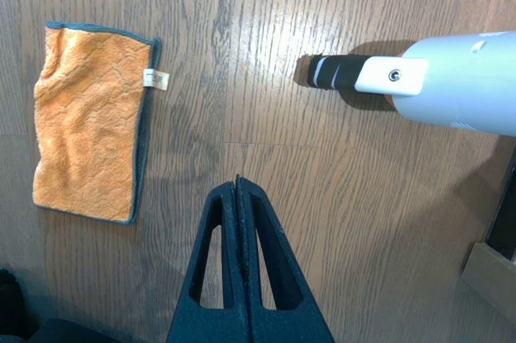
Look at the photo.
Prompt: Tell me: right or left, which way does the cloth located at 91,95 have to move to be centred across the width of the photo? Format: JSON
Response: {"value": "right"}

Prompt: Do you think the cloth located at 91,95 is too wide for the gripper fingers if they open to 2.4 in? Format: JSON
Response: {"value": true}

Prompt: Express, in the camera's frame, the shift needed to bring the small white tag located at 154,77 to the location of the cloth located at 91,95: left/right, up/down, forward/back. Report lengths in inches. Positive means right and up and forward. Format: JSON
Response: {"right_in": -3.0, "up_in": -0.7, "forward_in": 0.3}

